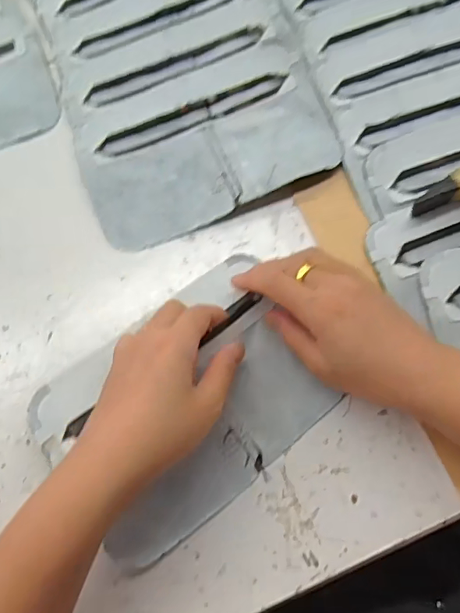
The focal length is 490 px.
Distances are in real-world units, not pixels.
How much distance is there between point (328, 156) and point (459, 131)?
0.10 m

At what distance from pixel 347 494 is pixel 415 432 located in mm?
59

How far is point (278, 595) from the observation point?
29.2 cm

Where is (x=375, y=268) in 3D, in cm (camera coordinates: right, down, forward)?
(10.5, -2.7, 35.6)

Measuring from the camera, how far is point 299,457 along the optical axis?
32.2cm

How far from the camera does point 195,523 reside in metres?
0.31

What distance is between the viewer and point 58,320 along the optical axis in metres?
0.36

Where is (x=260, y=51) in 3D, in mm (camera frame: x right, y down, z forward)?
(26, -211, 408)

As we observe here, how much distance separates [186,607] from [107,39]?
0.44 m

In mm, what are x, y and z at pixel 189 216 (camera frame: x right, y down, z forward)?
(-31, -69, 379)

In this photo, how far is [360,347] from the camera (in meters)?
0.28

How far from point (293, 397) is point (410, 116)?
244mm

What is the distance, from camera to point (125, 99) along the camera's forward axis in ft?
1.35

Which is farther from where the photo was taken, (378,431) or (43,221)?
(43,221)

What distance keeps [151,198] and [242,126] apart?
93mm

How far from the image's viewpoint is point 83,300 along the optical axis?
366 mm

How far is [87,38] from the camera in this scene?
1.408ft

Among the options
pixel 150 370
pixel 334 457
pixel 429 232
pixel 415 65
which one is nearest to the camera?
pixel 150 370

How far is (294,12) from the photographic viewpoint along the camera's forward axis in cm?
42.7

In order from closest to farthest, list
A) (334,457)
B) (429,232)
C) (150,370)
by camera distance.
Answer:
(150,370), (334,457), (429,232)

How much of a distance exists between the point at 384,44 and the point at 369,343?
0.28 m

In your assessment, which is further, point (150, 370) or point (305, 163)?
point (305, 163)

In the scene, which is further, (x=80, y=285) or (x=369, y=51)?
(x=369, y=51)
